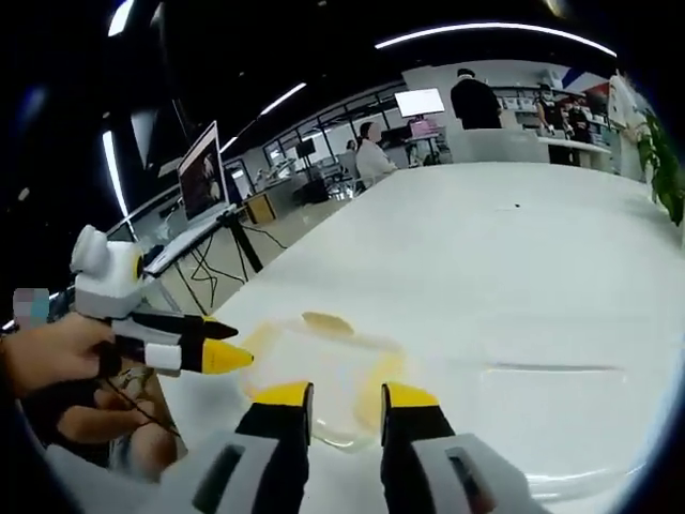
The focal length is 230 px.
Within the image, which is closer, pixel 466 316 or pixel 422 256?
pixel 466 316

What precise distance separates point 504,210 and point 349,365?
41.1cm

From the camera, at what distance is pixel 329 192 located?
4011 mm

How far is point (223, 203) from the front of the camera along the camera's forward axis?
470 millimetres

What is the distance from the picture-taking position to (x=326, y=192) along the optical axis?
4022 mm

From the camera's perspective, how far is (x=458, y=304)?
0.703ft

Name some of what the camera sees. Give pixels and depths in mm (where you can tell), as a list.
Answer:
- container (310, 369): 207 mm
- table (514, 246): 255 mm
- stand (247, 244): 692 mm
- yellow latch (370, 398): 162 mm
- clear lid (551, 369)

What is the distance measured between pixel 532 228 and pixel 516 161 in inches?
28.16

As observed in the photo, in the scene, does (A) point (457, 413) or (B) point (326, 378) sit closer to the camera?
(A) point (457, 413)

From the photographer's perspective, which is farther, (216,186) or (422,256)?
(216,186)

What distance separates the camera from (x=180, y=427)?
0.544 ft

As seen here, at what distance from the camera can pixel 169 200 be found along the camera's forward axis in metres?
3.954

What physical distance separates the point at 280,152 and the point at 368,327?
5618 mm

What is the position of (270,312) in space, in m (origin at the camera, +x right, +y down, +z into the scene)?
(-0.110, 0.058, 0.321)

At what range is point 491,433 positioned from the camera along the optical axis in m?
0.099

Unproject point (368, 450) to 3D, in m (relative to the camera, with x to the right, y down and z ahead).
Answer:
(0.018, 0.126, 0.124)

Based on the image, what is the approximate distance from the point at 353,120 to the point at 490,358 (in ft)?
15.888

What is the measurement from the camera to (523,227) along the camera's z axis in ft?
0.931
